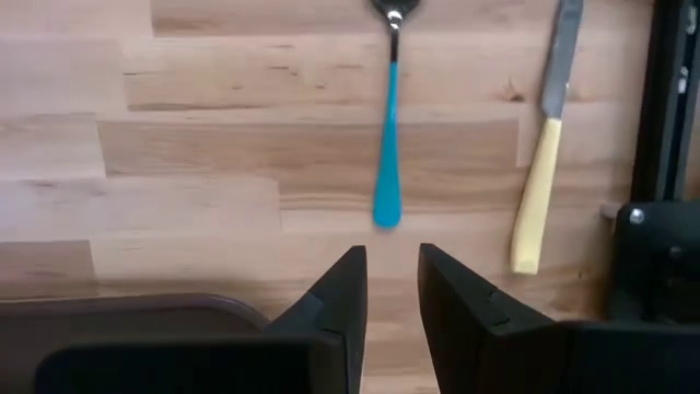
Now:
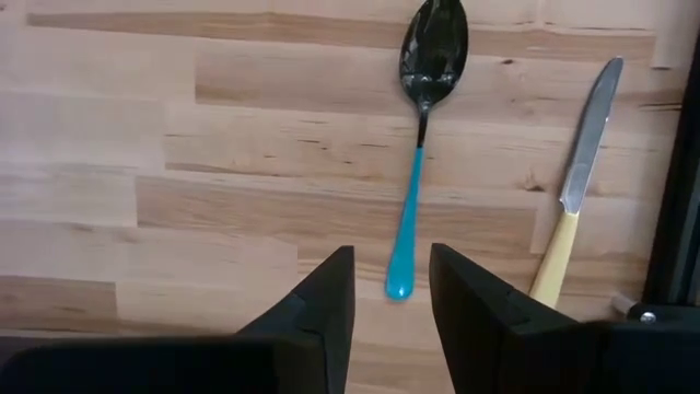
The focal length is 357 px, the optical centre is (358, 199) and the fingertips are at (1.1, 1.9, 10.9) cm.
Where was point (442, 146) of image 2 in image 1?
[417, 61]
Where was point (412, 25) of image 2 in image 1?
out of view
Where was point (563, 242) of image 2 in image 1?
[547, 157]
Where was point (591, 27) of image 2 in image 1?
out of view
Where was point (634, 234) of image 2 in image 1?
[617, 138]
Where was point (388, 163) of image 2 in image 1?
[363, 85]
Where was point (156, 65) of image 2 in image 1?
out of view
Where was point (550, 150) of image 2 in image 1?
[527, 56]
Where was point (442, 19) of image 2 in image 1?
out of view
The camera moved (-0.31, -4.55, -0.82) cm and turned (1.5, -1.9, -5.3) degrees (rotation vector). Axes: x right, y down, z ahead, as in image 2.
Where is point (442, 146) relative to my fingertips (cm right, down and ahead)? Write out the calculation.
Match in image 1: (417, 61)
Lens distortion: small
With the camera's turn undone = (417, 61) rotated by (-1.5, 1.9, 5.3) degrees = (441, 77)
Shift in y = 77 − 146 = -69 px
Pixels from centre = 77 − 199 = -122 px
Depth = (focal length × move down − pixels from centre × move ahead) / shift = (357 × (-4.55) − (-122) × (-0.82)) / (-69) = (-1624.35 − 100.04) / (-69) = -1724.39 / (-69) = 25.0 cm
Right of the camera = (x − centre x) × depth / focal length = (442 − 358) × 25.0 / 357 = 5.9 cm
Down from the camera = (y − centre y) × depth / focal length = (146 − 199) × 25.0 / 357 = -3.7 cm
Offset = (right, down, depth) − fingertips = (5.9, -3.7, 25.0) − (1.1, 1.9, 10.9) = (4.8, -5.6, 14.1) cm
Between the fingers? no
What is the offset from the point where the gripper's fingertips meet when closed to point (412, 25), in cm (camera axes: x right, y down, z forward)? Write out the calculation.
Match in image 1: out of view, so can't triangulate
Estimated depth ≈ 21.4 cm
Right of the camera = (x − centre x) × depth / focal length = (412 − 358) × 21.4 / 357 = 3.2 cm
Down from the camera = (y − centre y) × depth / focal length = (25 − 199) × 21.4 / 357 = -10.4 cm
Offset = (right, down, depth) − fingertips = (3.2, -10.4, 21.4) − (1.1, 1.9, 10.9) = (2.1, -12.3, 10.5) cm
Between the fingers? no
